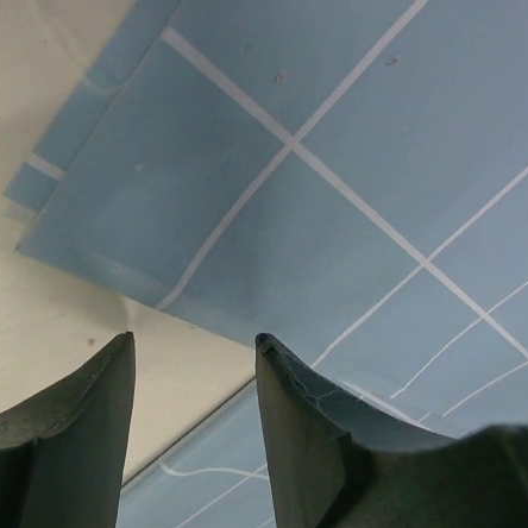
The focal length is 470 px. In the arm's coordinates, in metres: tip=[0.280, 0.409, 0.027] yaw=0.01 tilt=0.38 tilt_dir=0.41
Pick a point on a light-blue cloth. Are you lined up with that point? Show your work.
Light-blue cloth: at (395, 232)
Where the gripper would land: (183, 315)
Error right in the picture: about 0.079 m
Error up in the picture: about 0.016 m
Picture right, in the arm's axes = (cos(yaw), sin(yaw)) = (cos(0.01), sin(0.01)) = (1.000, 0.010)
Picture up, in the arm's axes = (-sin(yaw), cos(yaw)) = (-0.010, 1.000)
Move = error right * picture right + error up * picture up = 0.079 * (1.000, 0.010) + 0.016 * (-0.010, 1.000) = (0.079, 0.017) m
Goal = tip + move = (0.280, 0.409) + (0.079, 0.017) = (0.359, 0.426) m
Length of the move = sqrt(0.079^2 + 0.017^2) = 0.081 m
Lined up (within 0.02 m)? 0.081 >= 0.02, so no
